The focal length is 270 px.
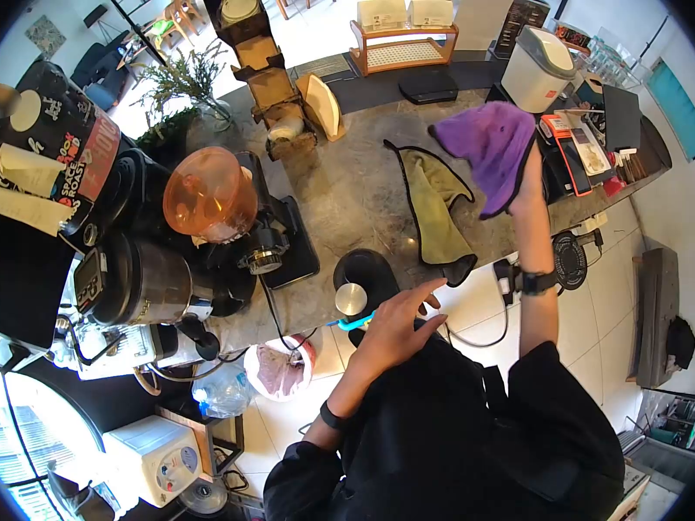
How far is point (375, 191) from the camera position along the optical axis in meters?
0.609

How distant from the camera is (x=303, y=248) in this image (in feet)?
1.906

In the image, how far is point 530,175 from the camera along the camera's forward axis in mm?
275

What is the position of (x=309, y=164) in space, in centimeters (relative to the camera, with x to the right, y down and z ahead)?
(-9.4, -24.0, 63.8)

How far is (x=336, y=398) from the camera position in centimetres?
34.6

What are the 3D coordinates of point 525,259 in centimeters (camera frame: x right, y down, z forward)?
(26.0, -0.1, 32.6)

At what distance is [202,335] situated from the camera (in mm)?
418

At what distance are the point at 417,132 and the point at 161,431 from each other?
5.236ft

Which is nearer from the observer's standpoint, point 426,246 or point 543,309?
point 543,309

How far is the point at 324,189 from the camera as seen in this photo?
62.3 cm

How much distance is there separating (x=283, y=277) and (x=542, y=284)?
0.504 metres

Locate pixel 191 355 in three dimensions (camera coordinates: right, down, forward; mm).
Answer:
(-417, 253, 592)

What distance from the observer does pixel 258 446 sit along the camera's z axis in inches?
57.76

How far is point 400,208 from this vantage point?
0.602 m

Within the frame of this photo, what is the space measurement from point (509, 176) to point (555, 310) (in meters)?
0.212

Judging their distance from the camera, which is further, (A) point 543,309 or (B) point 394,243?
(B) point 394,243

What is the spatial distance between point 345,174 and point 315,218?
0.134 metres

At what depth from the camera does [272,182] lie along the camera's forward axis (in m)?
0.642

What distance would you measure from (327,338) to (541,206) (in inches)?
54.54

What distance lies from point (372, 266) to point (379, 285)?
4.2 cm
